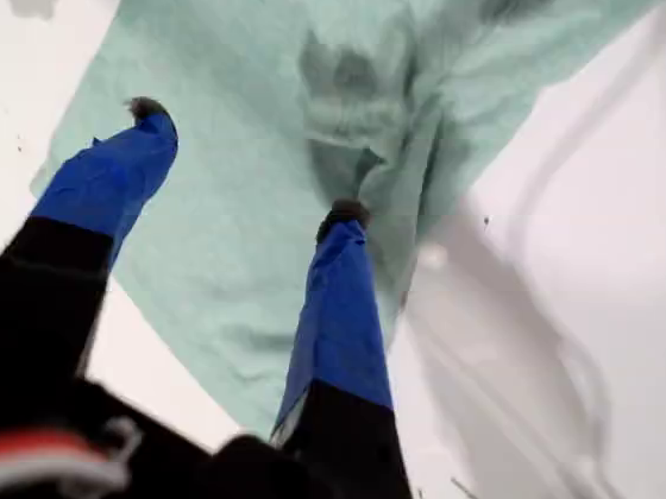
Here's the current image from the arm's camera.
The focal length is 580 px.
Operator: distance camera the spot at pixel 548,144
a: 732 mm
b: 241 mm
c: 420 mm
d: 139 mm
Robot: b: 241 mm
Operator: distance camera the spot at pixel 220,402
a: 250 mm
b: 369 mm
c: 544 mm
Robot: b: 369 mm
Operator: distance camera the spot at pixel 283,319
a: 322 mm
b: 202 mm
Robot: a: 322 mm
